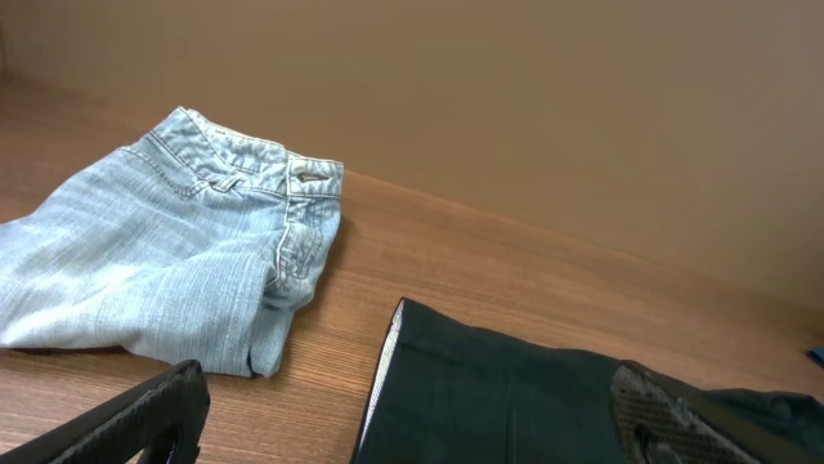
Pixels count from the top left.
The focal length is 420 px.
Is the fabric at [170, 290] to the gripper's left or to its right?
left

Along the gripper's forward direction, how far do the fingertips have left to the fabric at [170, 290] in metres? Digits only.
0.140

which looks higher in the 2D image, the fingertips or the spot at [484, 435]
the fingertips

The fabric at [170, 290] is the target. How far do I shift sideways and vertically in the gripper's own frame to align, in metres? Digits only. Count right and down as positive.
-0.147, 0.070

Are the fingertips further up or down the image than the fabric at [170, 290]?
down

